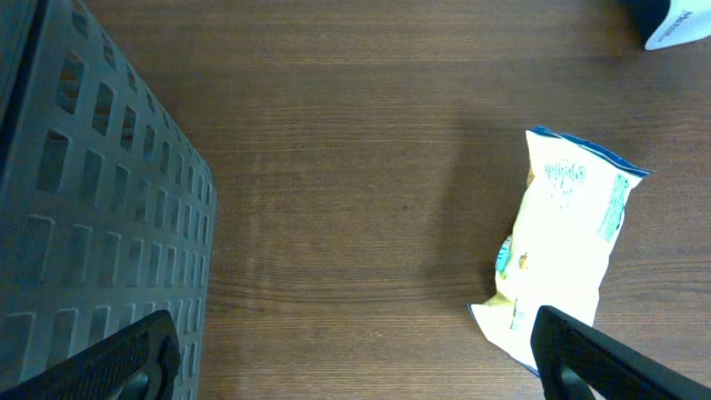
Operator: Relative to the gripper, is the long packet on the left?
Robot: no
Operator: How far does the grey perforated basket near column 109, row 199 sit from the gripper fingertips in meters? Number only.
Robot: 0.159
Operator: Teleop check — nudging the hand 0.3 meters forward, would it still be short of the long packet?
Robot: no
